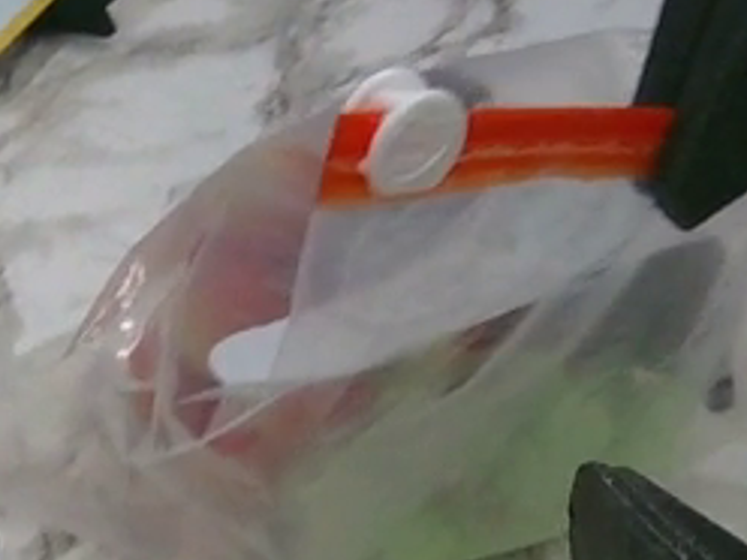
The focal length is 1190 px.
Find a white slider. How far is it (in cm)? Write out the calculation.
Position in the image: (426, 121)
Edge pixels: (397, 66), (425, 190)
Size in pixels = √((425 − 397)² + (190 − 66)²) = 127 px
True size ≈ 1.7 cm
Distance from the camera = focal length × true size / size in pixels = 1190 × 1.7 / 127 = 15.9 cm
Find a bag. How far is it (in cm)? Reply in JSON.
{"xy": [447, 377], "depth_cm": 23.7}
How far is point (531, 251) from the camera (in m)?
0.194
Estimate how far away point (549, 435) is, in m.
0.279
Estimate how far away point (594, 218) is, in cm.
19.6
